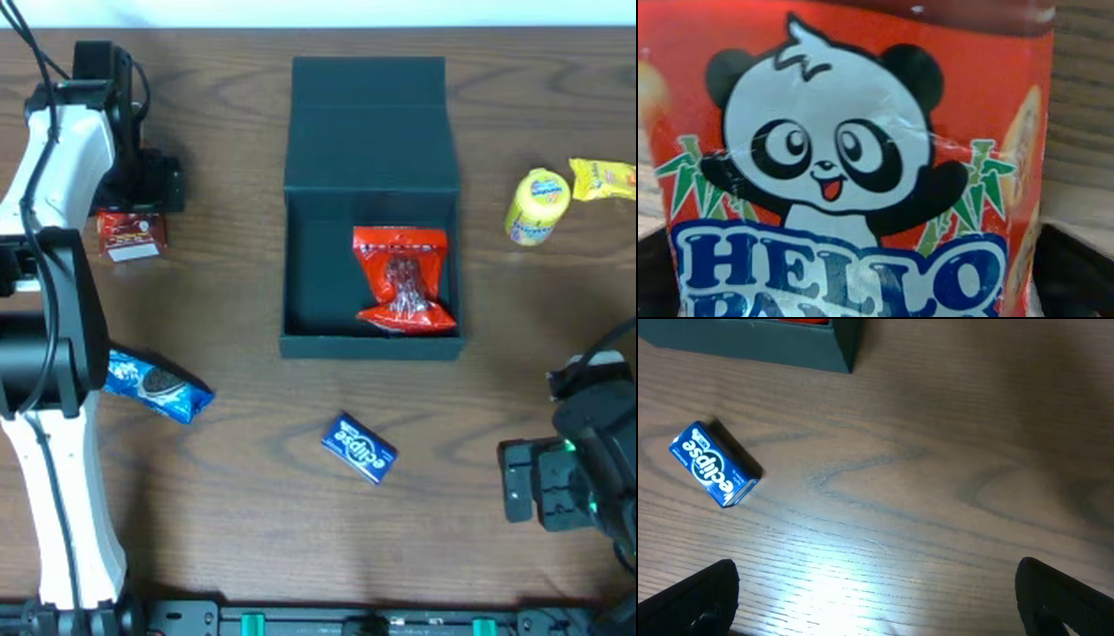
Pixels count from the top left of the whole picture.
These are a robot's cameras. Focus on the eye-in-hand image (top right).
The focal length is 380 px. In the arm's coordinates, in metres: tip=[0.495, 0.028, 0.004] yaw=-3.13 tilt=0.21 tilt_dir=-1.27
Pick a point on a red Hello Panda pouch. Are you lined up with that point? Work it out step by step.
Red Hello Panda pouch: at (833, 133)
Going straight down, the gripper lands at: (858, 219)
Error right in the image ≈ -0.002 m
Error up in the image ≈ 0.041 m
Image right, in the arm's axes = (cos(yaw), sin(yaw)) = (cos(-3.13), sin(-3.13)) = (-1.000, -0.012)
Image up, in the arm's axes = (-sin(yaw), cos(yaw)) = (0.012, -1.000)
Move = error right × image right + error up × image up = -0.002 × (-1.000, -0.012) + 0.041 × (0.012, -1.000) = (0.002, -0.041) m
Target = tip + move = (0.495, 0.028) + (0.002, -0.041) = (0.497, -0.013) m
Distance to move = √(0.002² + (-0.041)²) = 0.041 m
Lined up (within 0.02 m)? 0.041 ≥ 0.02, so no
